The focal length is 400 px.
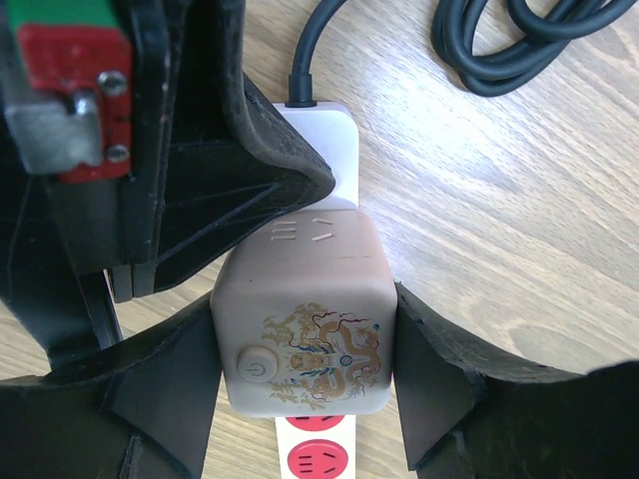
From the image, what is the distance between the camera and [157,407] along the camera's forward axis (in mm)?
83

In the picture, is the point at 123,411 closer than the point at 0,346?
Yes

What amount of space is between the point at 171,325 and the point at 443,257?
15.4cm

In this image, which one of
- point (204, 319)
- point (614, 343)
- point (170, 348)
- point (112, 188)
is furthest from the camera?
point (614, 343)

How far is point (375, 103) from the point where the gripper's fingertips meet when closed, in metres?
0.093

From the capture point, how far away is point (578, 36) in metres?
0.162

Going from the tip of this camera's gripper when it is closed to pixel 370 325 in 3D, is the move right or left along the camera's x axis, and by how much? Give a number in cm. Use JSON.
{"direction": "right", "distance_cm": 2.0}

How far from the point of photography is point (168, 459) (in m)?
0.088

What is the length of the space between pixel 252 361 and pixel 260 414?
0.021 m

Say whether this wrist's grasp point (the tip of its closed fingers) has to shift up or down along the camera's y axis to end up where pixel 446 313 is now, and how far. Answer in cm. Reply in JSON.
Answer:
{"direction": "down", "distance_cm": 2.2}

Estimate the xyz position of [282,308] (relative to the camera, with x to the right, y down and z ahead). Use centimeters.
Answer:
(-1.1, 1.9, 11.5)

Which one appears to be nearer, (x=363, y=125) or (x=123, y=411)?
(x=123, y=411)

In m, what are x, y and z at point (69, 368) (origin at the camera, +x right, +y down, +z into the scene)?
(-0.049, 0.024, 0.075)

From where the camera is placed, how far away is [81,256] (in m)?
0.073

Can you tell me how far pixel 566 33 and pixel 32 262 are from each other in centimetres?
19.9

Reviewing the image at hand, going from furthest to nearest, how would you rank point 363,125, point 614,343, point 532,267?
point 614,343 → point 532,267 → point 363,125

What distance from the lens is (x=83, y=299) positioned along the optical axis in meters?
0.084

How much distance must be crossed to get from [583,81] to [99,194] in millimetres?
205

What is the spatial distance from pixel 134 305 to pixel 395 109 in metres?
0.173

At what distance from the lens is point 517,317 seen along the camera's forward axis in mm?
233

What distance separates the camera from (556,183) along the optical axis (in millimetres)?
199

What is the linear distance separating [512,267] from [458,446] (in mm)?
171

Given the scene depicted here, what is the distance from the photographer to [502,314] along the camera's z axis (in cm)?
23.1

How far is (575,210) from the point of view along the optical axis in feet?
0.674

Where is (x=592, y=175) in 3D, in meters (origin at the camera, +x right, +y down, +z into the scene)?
(0.137, -0.034, 0.198)

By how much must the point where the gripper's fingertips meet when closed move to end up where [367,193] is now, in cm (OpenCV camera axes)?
(2.8, -4.4, 4.8)

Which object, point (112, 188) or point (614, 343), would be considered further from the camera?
point (614, 343)
